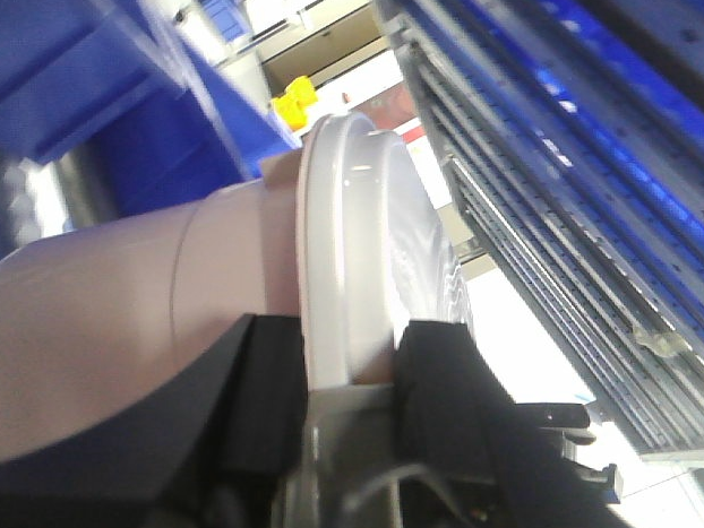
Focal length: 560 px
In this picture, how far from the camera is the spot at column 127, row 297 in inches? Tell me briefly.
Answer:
Looks like 5.7 inches.
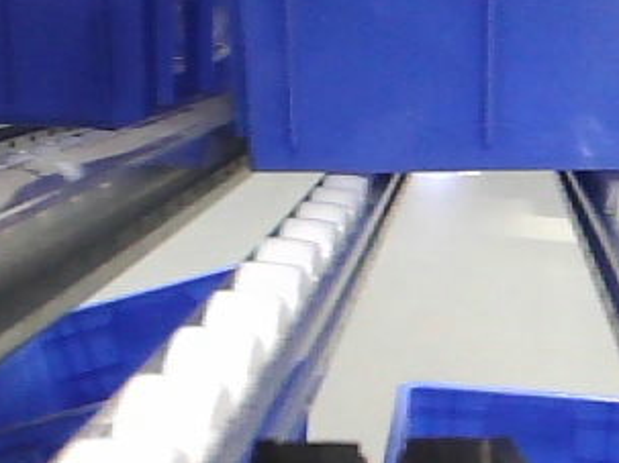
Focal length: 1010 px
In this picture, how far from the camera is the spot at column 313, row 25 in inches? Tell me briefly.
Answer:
Looks like 20.0 inches.
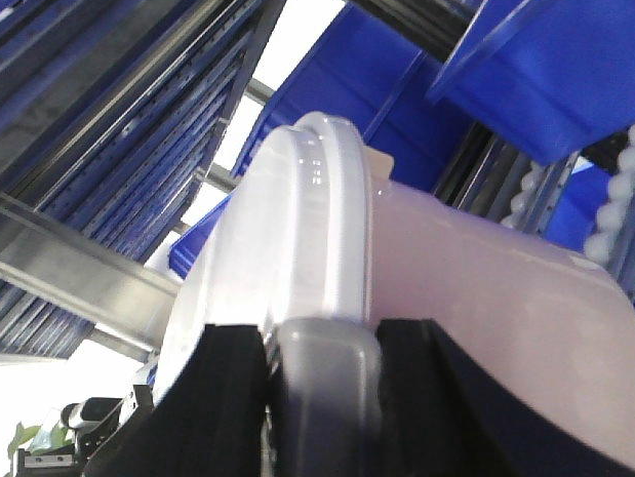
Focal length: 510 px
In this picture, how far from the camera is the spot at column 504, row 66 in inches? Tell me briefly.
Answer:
Looks like 18.8 inches.
